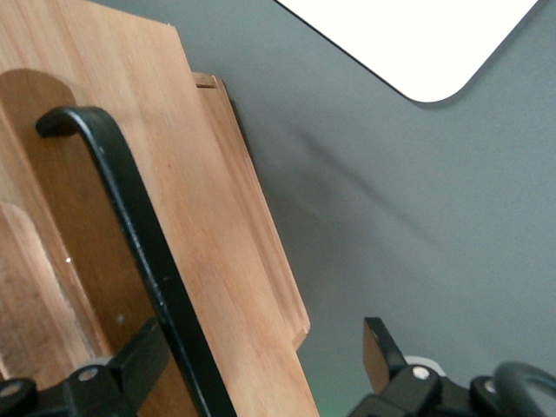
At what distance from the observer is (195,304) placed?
0.581 ft

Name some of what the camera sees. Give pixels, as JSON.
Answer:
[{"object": "black wire handle", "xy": [139, 234]}]

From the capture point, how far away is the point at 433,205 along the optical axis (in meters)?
0.332

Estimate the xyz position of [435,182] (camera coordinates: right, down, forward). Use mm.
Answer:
(150, -26, 325)

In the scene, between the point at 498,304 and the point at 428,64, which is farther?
the point at 498,304

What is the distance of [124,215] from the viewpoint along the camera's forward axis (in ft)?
0.384

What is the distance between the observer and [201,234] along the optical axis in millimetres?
195

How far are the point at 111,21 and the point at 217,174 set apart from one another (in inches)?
3.96

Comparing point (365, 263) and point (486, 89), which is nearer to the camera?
point (486, 89)

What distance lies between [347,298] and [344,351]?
0.258 feet

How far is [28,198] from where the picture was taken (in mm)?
132

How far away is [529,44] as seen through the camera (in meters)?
0.266

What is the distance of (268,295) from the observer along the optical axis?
0.764ft

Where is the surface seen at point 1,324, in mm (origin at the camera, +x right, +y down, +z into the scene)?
(-106, 44, 126)

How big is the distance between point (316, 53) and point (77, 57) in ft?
0.813

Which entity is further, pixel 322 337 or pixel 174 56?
pixel 322 337

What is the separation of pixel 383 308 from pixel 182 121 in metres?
0.308

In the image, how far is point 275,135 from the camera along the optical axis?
1.279 feet
